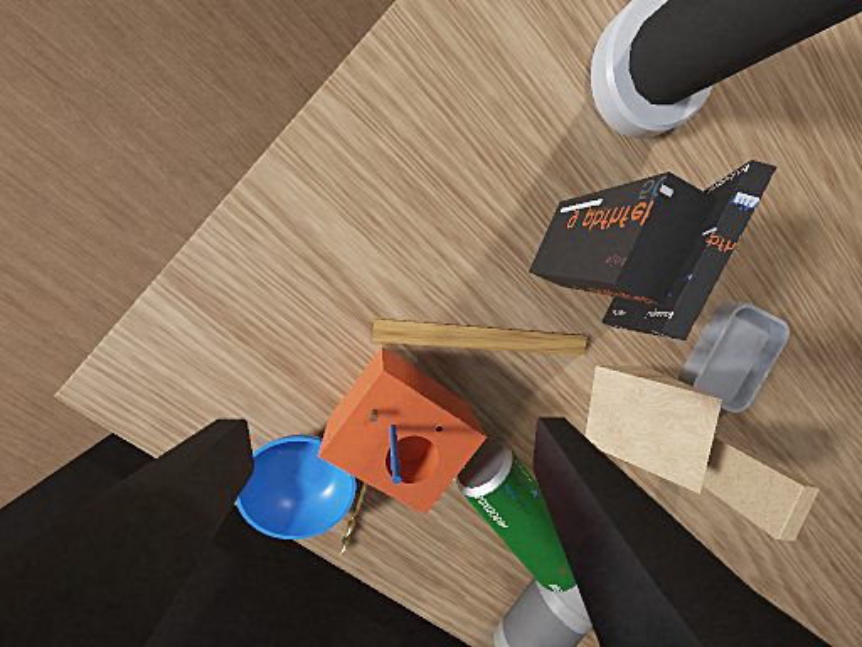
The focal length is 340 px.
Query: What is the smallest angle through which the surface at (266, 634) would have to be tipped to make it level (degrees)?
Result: 90
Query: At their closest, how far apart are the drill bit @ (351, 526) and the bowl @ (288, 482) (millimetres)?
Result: 14
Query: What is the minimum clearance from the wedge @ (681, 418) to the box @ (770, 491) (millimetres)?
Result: 45
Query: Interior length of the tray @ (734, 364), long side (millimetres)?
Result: 86
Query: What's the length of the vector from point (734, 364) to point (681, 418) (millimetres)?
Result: 121
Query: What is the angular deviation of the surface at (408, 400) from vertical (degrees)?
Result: 89
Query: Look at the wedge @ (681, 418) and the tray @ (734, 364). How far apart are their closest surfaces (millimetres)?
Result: 40
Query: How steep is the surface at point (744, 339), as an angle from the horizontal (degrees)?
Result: 0
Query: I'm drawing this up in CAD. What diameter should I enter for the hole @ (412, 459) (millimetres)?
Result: 36
